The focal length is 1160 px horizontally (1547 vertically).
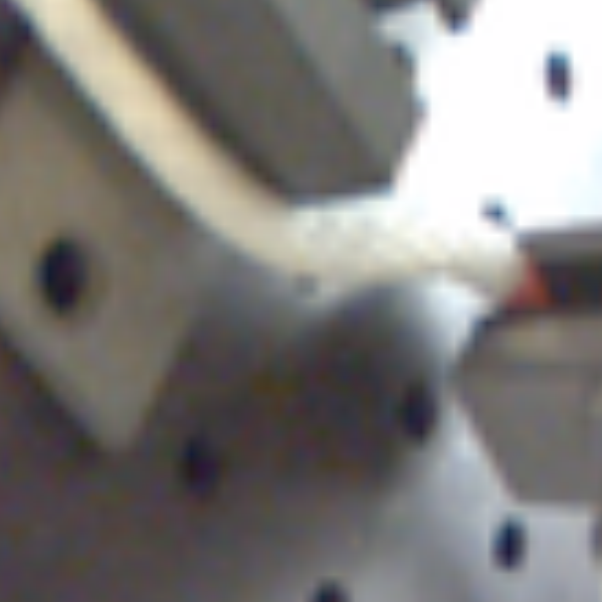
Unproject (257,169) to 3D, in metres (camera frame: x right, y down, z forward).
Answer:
(-0.005, -0.011, 0.127)

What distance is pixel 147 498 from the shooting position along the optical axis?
0.130m

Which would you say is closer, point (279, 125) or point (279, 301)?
point (279, 125)

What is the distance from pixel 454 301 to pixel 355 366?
0.019 meters

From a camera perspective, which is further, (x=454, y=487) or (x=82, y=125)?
(x=454, y=487)

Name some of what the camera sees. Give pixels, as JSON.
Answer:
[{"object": "cable", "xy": [114, 60]}]

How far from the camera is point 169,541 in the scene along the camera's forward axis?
13.2 cm

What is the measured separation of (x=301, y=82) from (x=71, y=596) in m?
0.049

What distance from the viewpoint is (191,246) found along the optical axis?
0.129 m

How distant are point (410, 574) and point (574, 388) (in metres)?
0.043

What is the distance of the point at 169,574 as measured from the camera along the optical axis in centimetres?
13.2

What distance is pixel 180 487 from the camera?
0.133 metres

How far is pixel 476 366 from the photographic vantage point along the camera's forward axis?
132 mm

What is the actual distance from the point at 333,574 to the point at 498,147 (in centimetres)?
5.3

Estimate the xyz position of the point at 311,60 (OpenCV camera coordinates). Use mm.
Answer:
(1, -17, 110)

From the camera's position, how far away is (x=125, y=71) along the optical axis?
0.120m

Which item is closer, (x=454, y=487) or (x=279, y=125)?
(x=279, y=125)

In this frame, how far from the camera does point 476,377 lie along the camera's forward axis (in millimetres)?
132
